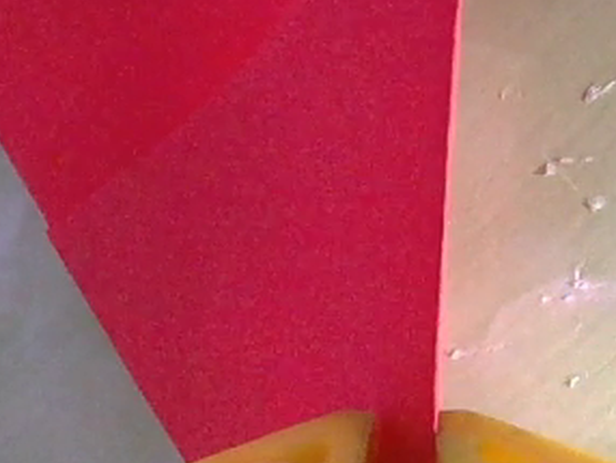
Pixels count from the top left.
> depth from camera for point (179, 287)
0.12 m
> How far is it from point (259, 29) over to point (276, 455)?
0.06 m
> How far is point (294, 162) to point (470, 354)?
0.03 m
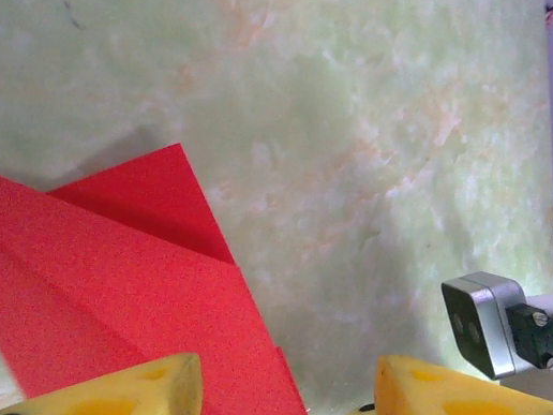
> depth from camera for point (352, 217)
0.28 m
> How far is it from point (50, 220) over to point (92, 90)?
0.06 m
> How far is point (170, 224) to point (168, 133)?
0.05 m
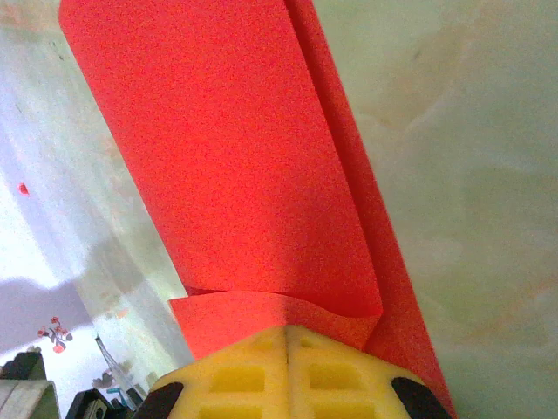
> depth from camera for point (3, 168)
0.59 m
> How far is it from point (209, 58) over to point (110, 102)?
0.07 m
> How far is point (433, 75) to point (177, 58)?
0.06 m
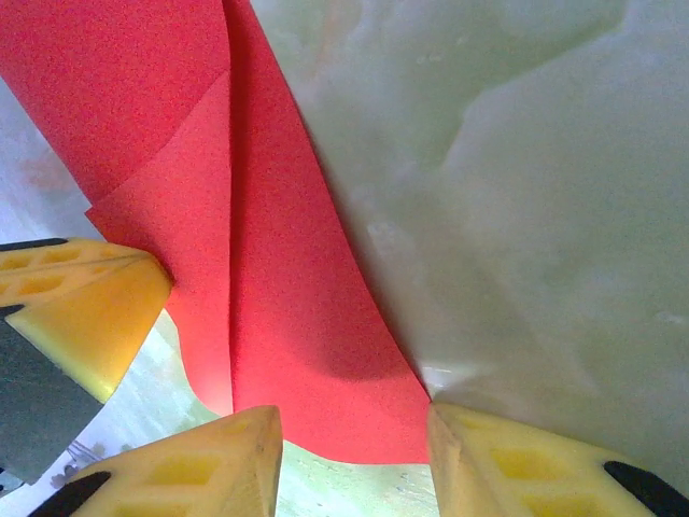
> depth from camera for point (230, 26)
0.07 m
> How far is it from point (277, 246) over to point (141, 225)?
0.06 m
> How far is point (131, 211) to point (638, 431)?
0.13 m
